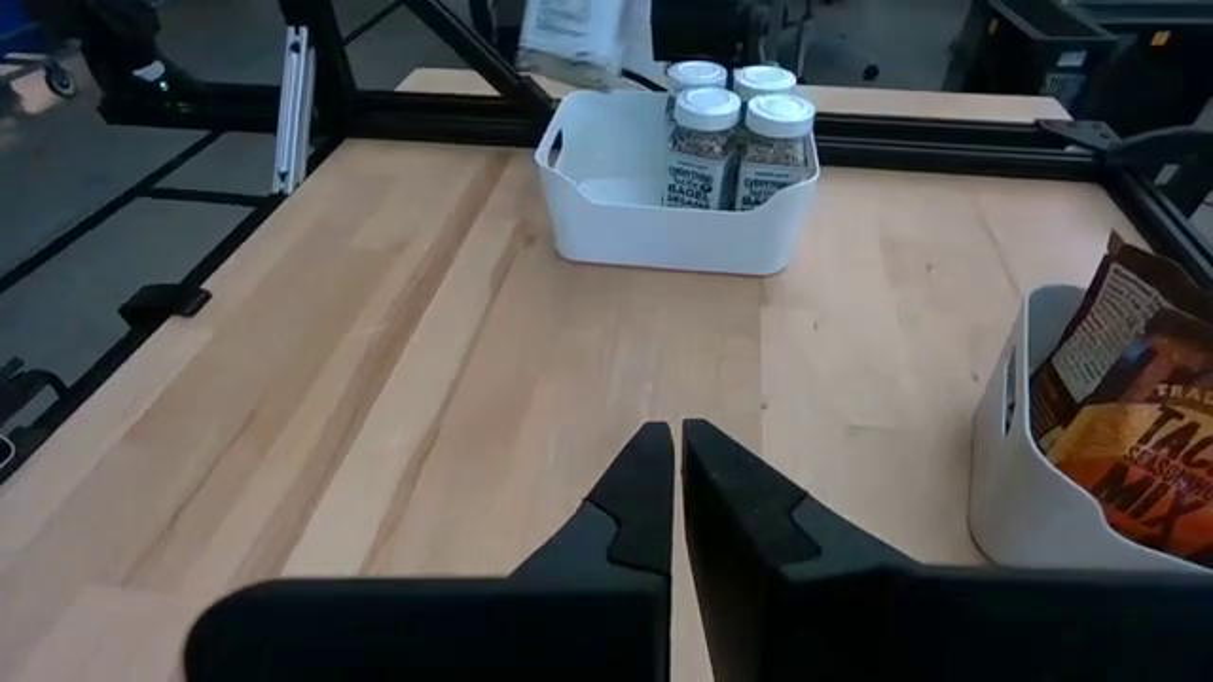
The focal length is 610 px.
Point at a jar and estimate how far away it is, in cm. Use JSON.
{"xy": [702, 180], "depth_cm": 44.1}
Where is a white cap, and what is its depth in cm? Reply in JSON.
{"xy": [706, 105], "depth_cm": 41.9}
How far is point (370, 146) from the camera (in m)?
0.621
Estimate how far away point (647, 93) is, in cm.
50.8
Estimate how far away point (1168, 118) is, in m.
1.973
